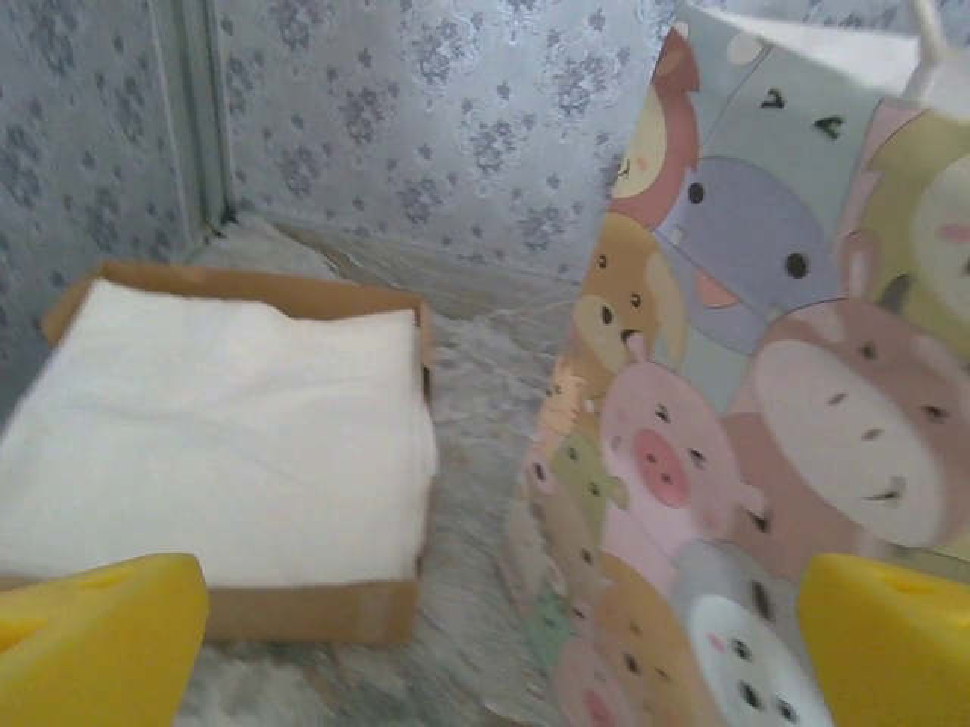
Q1. For a robot that picked up the napkin tray seen at (228, 439), which way would it carry it to reach the bag seen at (758, 409), left or right in the frame?
A1. right

Q2. The bag seen at (758, 409) stays put while the napkin tray seen at (228, 439) is moved to it. Is that move closer to the camera or farther from the camera?
A2. closer

